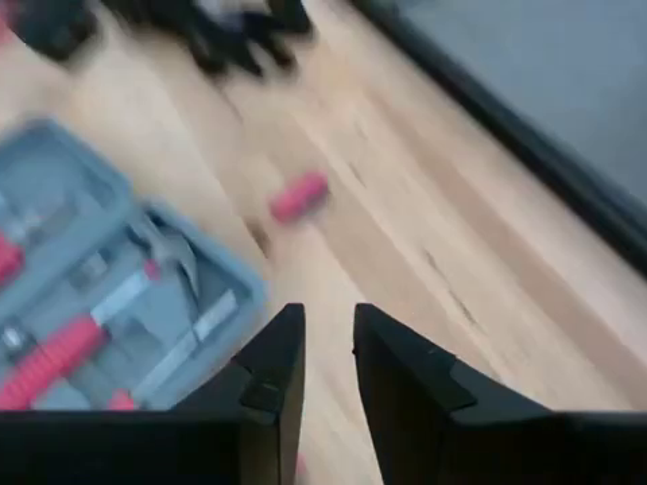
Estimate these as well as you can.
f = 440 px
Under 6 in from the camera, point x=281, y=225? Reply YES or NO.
NO
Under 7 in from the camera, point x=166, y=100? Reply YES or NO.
NO
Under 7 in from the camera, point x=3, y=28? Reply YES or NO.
NO
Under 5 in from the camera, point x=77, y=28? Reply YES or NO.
NO
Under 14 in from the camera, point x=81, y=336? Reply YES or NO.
YES
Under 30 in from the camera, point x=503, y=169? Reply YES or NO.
YES
